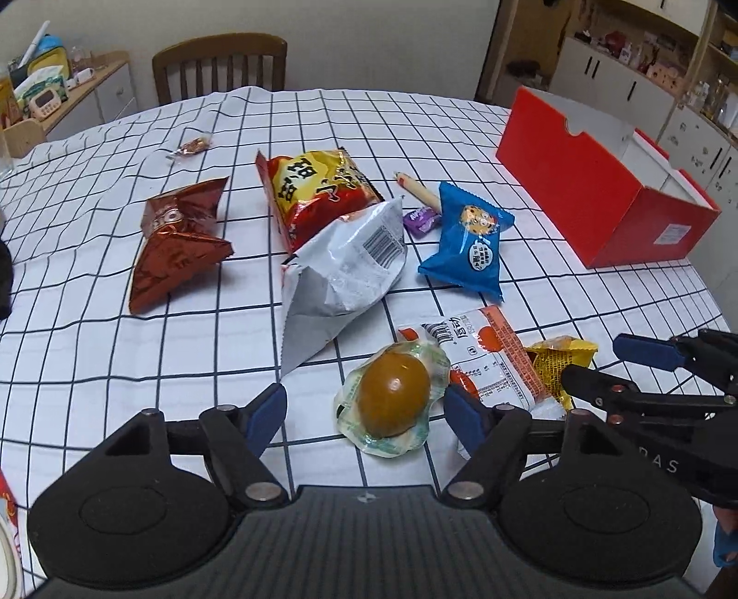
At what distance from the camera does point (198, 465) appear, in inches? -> roughly 5.9in
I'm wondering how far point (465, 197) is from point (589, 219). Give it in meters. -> roughly 0.140m
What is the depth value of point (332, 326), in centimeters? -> roughly 18.9cm
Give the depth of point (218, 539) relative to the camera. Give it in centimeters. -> roughly 4.4cm
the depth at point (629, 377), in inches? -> roughly 8.5in
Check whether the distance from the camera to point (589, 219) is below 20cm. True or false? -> false
